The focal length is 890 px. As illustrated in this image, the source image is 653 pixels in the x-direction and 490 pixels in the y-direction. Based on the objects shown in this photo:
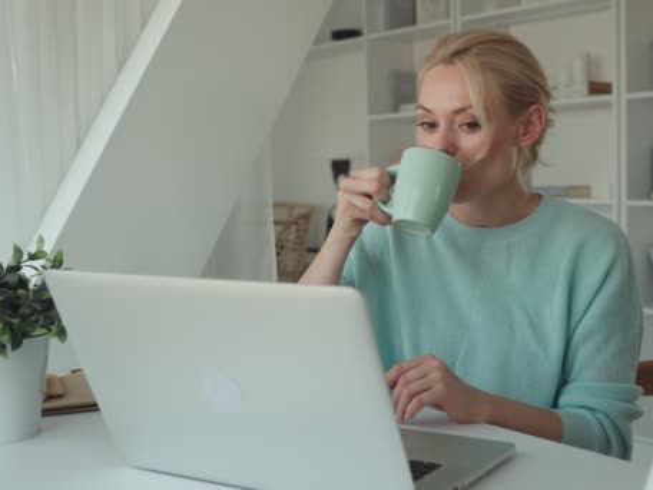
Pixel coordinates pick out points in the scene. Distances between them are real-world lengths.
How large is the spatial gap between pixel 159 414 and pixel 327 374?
0.74 feet

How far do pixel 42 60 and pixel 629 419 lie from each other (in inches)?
46.4

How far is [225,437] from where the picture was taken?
832 mm

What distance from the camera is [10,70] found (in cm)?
160

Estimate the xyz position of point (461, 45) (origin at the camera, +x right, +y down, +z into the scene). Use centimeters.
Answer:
(21, -31, 139)

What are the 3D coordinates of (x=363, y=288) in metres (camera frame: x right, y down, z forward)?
(0.06, 0.08, 1.53)

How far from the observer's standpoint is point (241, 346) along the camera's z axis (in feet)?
2.48

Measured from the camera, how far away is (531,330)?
4.55 ft

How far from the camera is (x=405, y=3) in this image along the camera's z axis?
440 cm

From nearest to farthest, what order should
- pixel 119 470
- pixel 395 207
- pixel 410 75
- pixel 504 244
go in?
pixel 119 470
pixel 395 207
pixel 504 244
pixel 410 75

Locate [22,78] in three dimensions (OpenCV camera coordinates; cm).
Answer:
(-55, -30, 162)

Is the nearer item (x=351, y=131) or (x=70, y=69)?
(x=70, y=69)

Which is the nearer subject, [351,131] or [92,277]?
[92,277]

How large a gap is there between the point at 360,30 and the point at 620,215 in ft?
6.47

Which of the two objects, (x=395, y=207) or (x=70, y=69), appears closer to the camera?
(x=395, y=207)

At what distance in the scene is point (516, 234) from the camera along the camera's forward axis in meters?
1.44

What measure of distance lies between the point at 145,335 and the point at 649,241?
3025 mm

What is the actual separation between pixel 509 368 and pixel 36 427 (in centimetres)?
70

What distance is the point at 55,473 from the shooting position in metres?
0.93

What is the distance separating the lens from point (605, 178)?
371 centimetres

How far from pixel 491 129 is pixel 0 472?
82 cm

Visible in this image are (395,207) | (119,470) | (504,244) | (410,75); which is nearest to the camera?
(119,470)

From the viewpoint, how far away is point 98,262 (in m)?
1.60
